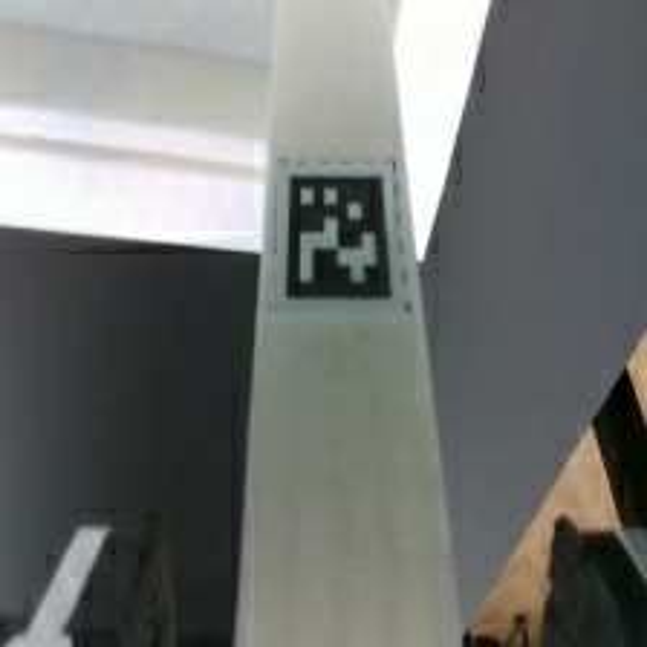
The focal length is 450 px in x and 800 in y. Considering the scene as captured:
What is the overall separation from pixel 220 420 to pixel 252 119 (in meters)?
0.139

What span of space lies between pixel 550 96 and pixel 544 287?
70 mm

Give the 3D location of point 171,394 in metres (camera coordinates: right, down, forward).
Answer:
(-0.088, 0.024, 0.258)

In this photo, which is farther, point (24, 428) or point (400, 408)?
point (24, 428)

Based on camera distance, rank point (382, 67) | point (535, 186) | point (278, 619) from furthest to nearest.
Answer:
1. point (535, 186)
2. point (382, 67)
3. point (278, 619)

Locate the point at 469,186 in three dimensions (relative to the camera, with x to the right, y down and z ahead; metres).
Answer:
(0.063, -0.033, 0.205)

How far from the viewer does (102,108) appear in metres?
0.153

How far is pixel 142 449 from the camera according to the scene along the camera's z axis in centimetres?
27.9

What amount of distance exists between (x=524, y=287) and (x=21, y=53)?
0.739 feet

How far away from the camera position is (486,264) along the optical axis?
22.7 cm

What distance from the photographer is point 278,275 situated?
9.1cm

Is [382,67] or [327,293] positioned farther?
[382,67]

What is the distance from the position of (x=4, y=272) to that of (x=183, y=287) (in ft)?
0.262

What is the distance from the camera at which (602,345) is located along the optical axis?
0.863 ft

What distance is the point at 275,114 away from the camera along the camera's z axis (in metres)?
0.111

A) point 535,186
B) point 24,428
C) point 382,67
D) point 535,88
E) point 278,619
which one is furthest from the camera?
point 24,428

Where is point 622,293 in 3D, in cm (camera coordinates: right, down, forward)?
(15.7, -0.8, 24.4)

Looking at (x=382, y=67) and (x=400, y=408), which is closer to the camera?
(x=400, y=408)

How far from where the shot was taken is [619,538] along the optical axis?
0.257ft

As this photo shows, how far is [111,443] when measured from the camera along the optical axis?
275 mm

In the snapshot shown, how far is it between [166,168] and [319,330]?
95 mm

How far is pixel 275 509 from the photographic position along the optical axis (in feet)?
0.234

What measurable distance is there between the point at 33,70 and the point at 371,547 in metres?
0.150
